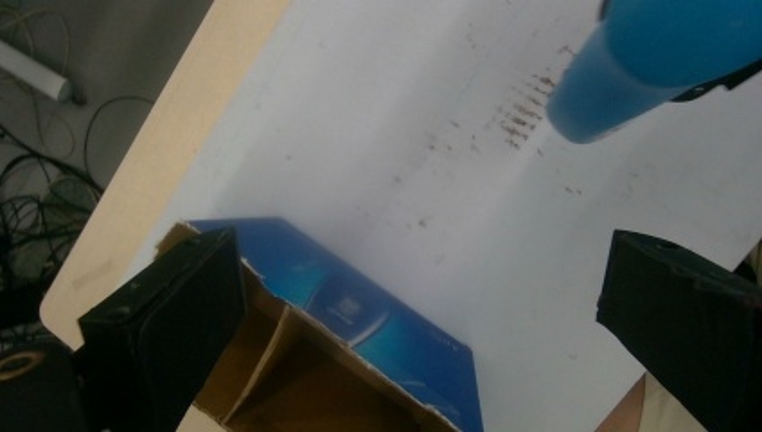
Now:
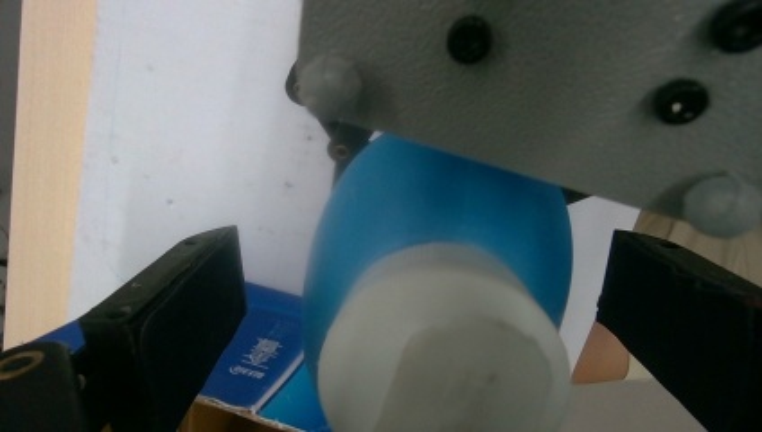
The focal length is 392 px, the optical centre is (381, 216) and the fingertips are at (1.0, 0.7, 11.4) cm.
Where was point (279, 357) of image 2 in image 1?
[362, 315]
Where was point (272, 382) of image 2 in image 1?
[360, 331]
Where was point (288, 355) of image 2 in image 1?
[370, 315]
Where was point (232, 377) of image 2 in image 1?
[329, 314]
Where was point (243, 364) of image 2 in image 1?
[336, 308]
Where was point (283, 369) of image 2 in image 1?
[368, 324]
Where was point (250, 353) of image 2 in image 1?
[340, 304]
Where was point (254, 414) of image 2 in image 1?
[348, 348]
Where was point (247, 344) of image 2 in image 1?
[336, 297]
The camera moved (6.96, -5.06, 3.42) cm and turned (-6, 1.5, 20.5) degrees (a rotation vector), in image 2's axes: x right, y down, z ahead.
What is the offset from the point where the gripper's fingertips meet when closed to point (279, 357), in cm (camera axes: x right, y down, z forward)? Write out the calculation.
In image 1: (362, 315)
Lens distortion: small
Corrected for the turn = (362, 315) rotated by (6, -1.5, -20.5) degrees = (380, 275)
Shift in x = 380 - 279 = 101 px
Pixels from centre = 380 - 381 = -1 px
Depth = (focal length · move right - pixels from centre · move ahead) / shift = (392 · 6.96 - (-1) · 3.42) / 101 = (2728.32 - (-3.42)) / 101 = 2731.74 / 101 = 27.0 cm
Right of the camera = (x - centre x) · depth / focal length = (279 - 381) · 27.0 / 392 = -7.0 cm
Down from the camera = (y - centre y) · depth / focal length = (357 - 216) · 27.0 / 392 = 9.7 cm
Offset = (right, down, depth) - fingertips = (-7.0, 9.7, 27.0) - (1.0, 0.7, 11.4) = (-8.0, 9.0, 15.6) cm
Between the fingers? no
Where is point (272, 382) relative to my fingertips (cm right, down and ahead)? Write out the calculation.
In image 1: (360, 331)
Lens distortion: small
Corrected for the turn = (360, 331) rotated by (6, -1.5, -20.5) degrees = (384, 290)
Shift in x = 384 - 272 = 112 px
Pixels from centre = 384 - 381 = 3 px
Depth = (focal length · move right - pixels from centre · move ahead) / shift = (392 · 6.96 - 3 · 3.42) / 112 = (2728.32 - 10.26) / 112 = 2718.06 / 112 = 24.3 cm
Right of the camera = (x - centre x) · depth / focal length = (272 - 381) · 24.3 / 392 = -6.8 cm
Down from the camera = (y - centre y) · depth / focal length = (382 - 216) · 24.3 / 392 = 10.3 cm
Offset = (right, down, depth) - fingertips = (-6.8, 10.3, 24.3) - (1.0, 0.7, 11.4) = (-7.8, 9.6, 12.9) cm
Between the fingers? no
